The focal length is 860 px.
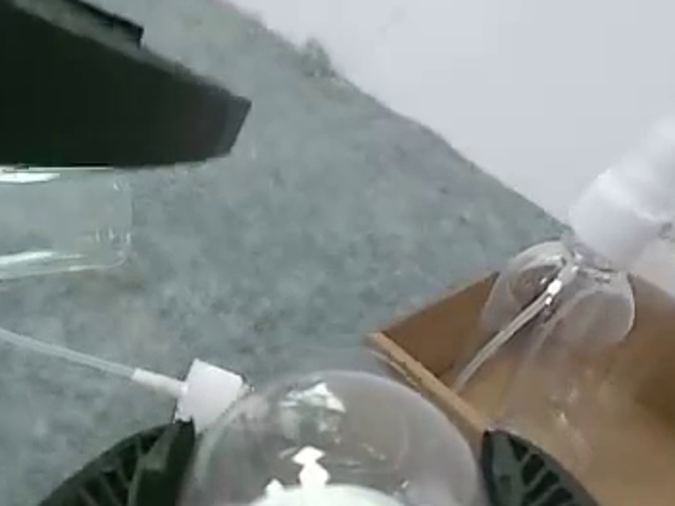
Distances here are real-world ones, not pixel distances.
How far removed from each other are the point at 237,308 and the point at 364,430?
0.250 meters

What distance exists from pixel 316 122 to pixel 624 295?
31.3 cm

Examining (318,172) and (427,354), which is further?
(318,172)

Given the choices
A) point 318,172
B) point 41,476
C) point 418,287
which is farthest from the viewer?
point 318,172

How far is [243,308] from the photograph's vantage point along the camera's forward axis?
36.1 centimetres

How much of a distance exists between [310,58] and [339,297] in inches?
10.65

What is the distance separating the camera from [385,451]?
0.112m

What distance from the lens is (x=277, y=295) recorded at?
37.5 cm

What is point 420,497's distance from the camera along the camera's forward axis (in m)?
0.108

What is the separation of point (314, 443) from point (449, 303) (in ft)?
0.707

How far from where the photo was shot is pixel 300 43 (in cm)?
63.9

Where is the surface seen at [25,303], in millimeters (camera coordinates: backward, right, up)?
(-321, -116, -19)

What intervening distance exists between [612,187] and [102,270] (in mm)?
205

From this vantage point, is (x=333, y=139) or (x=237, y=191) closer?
(x=237, y=191)

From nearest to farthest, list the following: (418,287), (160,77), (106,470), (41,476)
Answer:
1. (106,470)
2. (160,77)
3. (41,476)
4. (418,287)

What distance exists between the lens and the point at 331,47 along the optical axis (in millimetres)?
622

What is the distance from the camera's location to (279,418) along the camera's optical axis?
0.115 metres

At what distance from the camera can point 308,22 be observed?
2.071 ft

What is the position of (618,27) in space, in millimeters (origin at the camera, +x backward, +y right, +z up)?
(-487, 155, 124)

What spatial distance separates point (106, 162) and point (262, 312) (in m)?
0.230

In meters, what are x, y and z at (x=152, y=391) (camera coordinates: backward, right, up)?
(-0.302, -0.065, -0.049)

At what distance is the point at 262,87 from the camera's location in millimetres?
558

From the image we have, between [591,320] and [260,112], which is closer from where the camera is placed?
[591,320]
